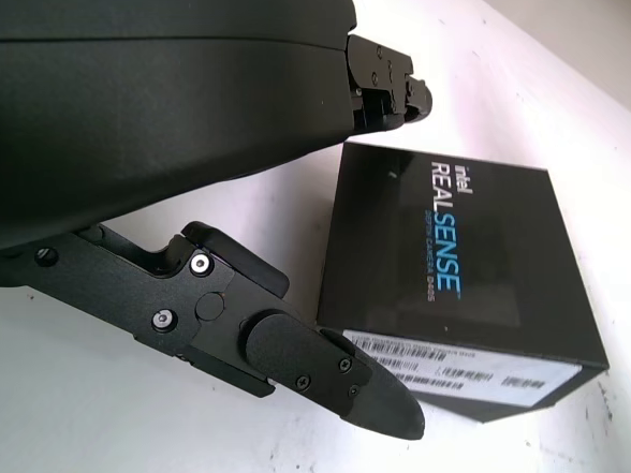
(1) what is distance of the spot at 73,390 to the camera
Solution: About 13 centimeters from the camera.
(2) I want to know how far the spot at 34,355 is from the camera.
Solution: The depth is 13 centimeters.
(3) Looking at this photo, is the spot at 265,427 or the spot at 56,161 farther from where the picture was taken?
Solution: The spot at 265,427 is farther.
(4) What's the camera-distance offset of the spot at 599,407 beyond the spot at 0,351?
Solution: 14 centimeters behind.
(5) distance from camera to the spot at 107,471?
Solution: I'd say 12 centimeters.
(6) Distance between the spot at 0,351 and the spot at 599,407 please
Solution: Close to 31 centimeters.
